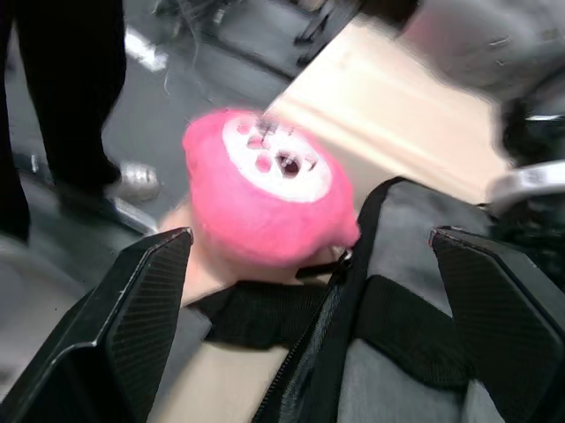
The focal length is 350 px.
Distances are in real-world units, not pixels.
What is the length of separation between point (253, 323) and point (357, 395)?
0.065 metres

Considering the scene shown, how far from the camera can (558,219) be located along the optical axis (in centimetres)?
15.8

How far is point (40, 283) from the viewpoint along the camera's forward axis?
296 millimetres

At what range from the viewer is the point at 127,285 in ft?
0.221

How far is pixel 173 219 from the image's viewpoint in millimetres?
222

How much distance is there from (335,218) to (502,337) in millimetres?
129

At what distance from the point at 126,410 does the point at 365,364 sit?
0.122 m

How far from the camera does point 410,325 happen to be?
0.179 metres

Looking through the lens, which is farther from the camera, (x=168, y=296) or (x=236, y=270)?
(x=236, y=270)

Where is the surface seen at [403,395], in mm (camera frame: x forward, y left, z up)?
(153, -55, -82)

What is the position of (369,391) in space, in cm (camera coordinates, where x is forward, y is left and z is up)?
(15.0, -3.9, -7.8)

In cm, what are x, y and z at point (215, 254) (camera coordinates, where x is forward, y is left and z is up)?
(19.5, 3.6, -2.4)

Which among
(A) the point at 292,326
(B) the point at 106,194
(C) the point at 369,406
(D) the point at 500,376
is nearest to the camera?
(D) the point at 500,376

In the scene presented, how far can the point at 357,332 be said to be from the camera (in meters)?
0.169

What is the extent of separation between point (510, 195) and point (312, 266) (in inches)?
4.39

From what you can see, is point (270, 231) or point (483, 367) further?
point (270, 231)

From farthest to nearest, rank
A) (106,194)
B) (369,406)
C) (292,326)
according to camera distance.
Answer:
(106,194)
(292,326)
(369,406)

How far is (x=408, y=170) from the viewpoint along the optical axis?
0.287 m

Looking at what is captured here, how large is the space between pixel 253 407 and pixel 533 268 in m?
0.141

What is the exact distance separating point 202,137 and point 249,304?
10.0 centimetres

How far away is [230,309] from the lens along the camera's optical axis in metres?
0.191

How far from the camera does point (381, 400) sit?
149mm

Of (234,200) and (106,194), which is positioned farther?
(106,194)
